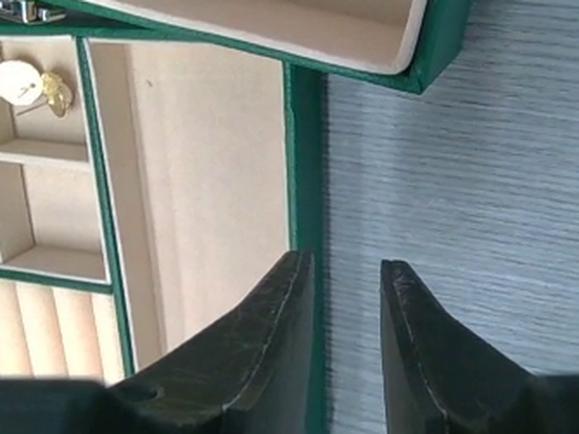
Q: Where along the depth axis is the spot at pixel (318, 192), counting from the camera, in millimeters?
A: 217 millimeters.
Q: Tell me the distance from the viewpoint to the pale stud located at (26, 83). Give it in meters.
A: 0.23 meters.
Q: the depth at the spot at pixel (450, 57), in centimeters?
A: 17 centimeters.
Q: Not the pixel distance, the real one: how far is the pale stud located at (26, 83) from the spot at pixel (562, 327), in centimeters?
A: 19 centimeters.
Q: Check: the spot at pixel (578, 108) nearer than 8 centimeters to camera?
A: No.
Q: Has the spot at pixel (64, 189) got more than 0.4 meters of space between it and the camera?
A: No.
